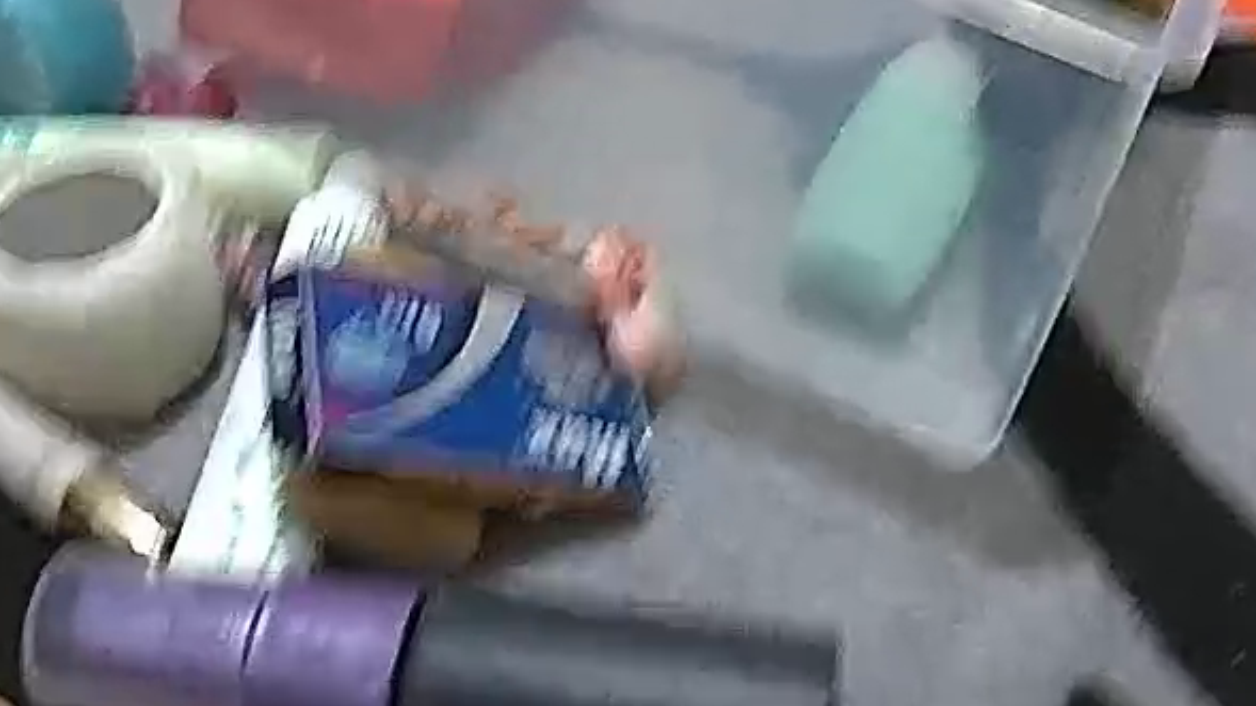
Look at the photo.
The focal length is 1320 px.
Q: Which vertical line of a 3x3 composition grid lies closer to the mint bottle at pixel x=890, y=184: right or left?
(1) left
(2) right
A: (2) right
Q: Which way, right or left, should you tell someone standing behind the camera and facing the same way to turn so the mint bottle at pixel x=890, y=184 is straight ahead?
(1) left
(2) right
A: (2) right
